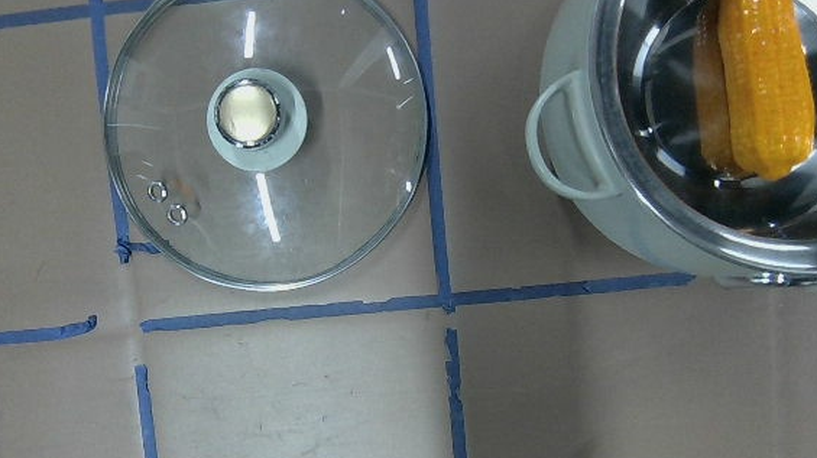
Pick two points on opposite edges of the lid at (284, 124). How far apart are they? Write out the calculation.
Physical span ≈ 24.1 cm
Edges: (104, 124), (428, 124)
Span in pixels = 428 - 104 = 324 px
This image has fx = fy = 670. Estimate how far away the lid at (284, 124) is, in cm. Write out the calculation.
Distance = focal length * physical span / span in pixels = 670 * 24.1 / 324 = 49.8 cm
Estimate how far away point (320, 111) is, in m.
0.494
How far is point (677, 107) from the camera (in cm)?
43.8
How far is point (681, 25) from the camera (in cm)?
43.2
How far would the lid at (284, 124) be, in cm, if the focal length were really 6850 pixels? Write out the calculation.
Distance = focal length * physical span / span in pixels = 6850 * 24.1 / 324 = 509.5 cm
